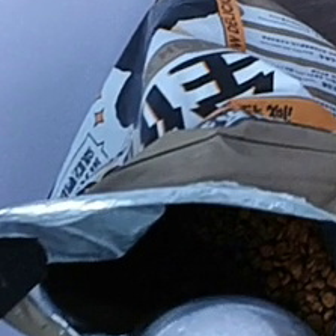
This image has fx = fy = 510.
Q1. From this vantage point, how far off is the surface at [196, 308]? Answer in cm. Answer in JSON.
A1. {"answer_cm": 10.7}

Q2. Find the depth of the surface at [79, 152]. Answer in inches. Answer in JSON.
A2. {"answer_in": 15.2}

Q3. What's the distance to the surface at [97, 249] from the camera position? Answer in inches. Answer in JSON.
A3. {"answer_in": 7.4}

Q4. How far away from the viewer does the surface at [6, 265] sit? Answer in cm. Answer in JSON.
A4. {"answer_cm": 16.2}

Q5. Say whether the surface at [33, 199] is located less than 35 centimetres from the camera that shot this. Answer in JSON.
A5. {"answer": false}

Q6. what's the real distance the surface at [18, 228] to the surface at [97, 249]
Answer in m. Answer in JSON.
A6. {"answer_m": 0.037}

